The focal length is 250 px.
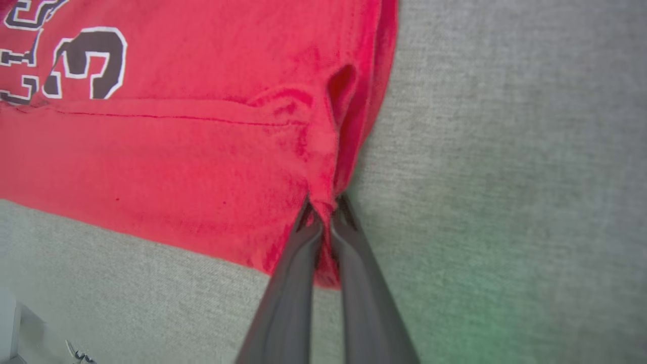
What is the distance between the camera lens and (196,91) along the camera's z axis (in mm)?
116

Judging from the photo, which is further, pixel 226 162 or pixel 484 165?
pixel 226 162

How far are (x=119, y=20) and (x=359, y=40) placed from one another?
0.140m

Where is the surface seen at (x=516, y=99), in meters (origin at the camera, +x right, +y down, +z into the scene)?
(0.064, -0.026, 0.079)

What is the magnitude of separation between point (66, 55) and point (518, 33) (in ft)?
0.789

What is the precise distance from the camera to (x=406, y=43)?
9.0cm

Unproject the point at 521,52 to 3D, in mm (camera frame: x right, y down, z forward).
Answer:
(66, -41, 79)

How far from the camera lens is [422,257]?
88 mm

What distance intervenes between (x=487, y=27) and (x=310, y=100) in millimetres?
67

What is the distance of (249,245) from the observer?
107 mm

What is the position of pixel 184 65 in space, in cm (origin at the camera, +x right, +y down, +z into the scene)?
(-6.7, -5.5, 11.9)

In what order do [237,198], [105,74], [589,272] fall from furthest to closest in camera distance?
[105,74]
[237,198]
[589,272]

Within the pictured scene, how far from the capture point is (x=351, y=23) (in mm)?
92

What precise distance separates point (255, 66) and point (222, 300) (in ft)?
0.357

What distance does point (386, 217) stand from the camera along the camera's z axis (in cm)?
9.1

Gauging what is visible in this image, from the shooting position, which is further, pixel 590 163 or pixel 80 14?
pixel 80 14

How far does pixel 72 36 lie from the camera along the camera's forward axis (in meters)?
0.146

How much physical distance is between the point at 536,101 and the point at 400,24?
5.4 cm

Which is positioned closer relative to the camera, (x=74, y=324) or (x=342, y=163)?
(x=342, y=163)

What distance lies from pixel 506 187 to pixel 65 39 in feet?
0.831

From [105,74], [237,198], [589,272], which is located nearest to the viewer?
[589,272]

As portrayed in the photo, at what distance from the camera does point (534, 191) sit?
0.254 ft

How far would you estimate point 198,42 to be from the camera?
11.6cm
